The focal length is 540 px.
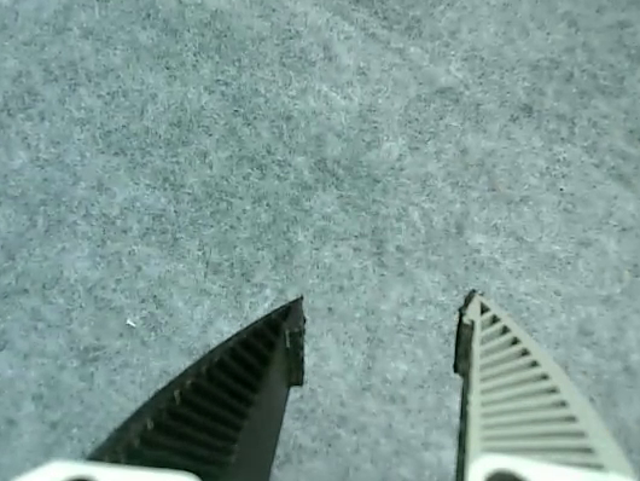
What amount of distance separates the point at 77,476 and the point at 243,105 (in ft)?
0.405

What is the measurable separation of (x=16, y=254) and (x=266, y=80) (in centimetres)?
9.4

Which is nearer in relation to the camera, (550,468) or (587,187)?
(550,468)

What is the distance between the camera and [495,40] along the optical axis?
0.173m

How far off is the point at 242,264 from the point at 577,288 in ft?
0.336

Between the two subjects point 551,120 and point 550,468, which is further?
point 551,120

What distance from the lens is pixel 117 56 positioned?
0.173 meters

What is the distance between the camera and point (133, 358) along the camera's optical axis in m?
0.165

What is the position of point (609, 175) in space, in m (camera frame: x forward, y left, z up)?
(0.169, -0.089, 0.020)

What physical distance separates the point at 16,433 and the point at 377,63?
0.157 meters

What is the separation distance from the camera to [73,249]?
16.8cm

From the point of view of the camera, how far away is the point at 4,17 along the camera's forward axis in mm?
174

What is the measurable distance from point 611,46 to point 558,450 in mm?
142

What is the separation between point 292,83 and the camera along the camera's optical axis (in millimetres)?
172

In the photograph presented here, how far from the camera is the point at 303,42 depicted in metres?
0.173

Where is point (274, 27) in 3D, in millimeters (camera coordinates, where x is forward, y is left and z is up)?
(174, 14, 68)

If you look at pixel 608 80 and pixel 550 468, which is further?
pixel 608 80

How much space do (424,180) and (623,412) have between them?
91 millimetres

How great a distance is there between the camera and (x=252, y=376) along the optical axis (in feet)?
0.337

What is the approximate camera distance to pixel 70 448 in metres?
0.163

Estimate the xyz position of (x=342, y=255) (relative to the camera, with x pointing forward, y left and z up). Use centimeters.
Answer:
(16.8, -0.7, -0.5)
